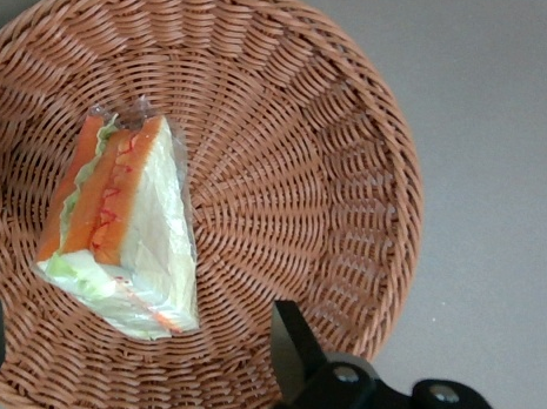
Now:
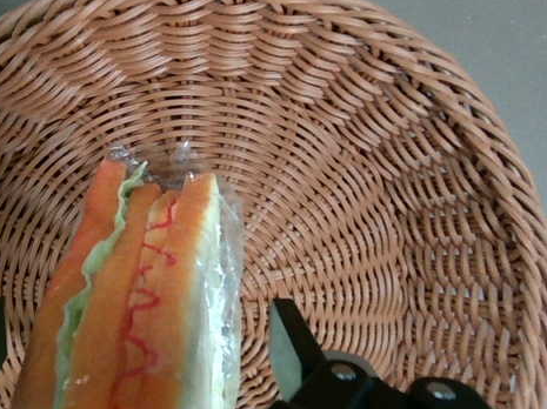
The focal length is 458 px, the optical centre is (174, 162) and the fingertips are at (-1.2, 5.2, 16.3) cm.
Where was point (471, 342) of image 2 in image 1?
[370, 218]
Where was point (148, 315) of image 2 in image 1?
[113, 198]
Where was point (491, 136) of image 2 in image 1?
[358, 65]
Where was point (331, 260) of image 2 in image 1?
[263, 170]
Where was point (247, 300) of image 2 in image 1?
[205, 206]
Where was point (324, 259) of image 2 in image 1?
[258, 170]
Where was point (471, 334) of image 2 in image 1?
[370, 212]
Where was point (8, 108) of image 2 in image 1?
[18, 88]
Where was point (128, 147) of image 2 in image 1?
[105, 106]
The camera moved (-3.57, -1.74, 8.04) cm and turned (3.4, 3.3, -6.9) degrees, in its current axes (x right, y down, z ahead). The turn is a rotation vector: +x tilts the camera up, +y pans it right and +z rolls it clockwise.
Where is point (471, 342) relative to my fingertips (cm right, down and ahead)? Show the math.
Match in image 1: (370, 218)
Lens distortion: small
With the camera's turn undone = (370, 218) rotated by (-3.4, -3.3, 6.9) degrees = (332, 266)
Disparity in x = 332 - 471 = -139 px
Pixels from centre = 332 - 174 = 158 px
Depth = (focal length · move right - pixels from centre · move ahead) / disparity = (458 · (-3.57) - 158 · 8.04) / (-139) = (-1635.06 - 1270.32) / (-139) = -2905.38 / (-139) = 20.9 cm
Right of the camera ≈ 13.7 cm
Down from the camera ≈ 8.3 cm
Offset = (right, down, depth) - fingertips = (13.7, 8.3, 20.9) - (-1.2, 5.2, 16.3) = (14.9, 3.1, 4.6) cm
If I closed now, would that point be between the fingertips? no
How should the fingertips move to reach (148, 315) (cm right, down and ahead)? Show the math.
Match in image 1: (113, 198)
Lens distortion: small
With the camera's turn undone = (113, 198) rotated by (-3.4, -3.3, 6.9) degrees = (80, 217)
Disparity in y = 217 - 315 = -98 px
Pixels from centre = 217 - 162 = 55 px
Depth = (focal length · move down - pixels from centre · move ahead) / disparity = (458 · (-1.74) - 55 · 8.04) / (-98) = (-796.92 - 442.2) / (-98) = -1239.12 / (-98) = 12.6 cm
Right of the camera = (x - centre x) · depth / focal length = (148 - 174) · 12.6 / 458 = -0.7 cm
Down from the camera = (y - centre y) · depth / focal length = (315 - 162) · 12.6 / 458 = 4.2 cm
Offset = (right, down, depth) - fingertips = (-0.7, 4.2, 12.6) - (-1.2, 5.2, 16.3) = (0.5, -1.0, -3.7) cm
If I closed now, would that point be between the fingertips? maybe
